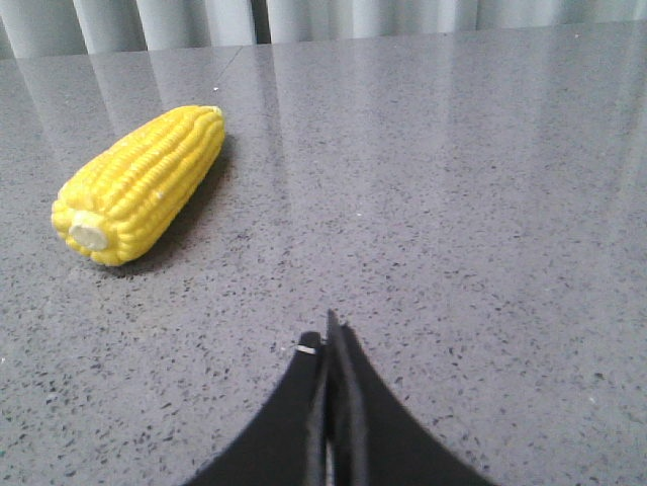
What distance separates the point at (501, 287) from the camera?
22.4 centimetres

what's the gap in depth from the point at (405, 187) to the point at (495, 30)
34.7 centimetres

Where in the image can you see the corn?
(142, 184)

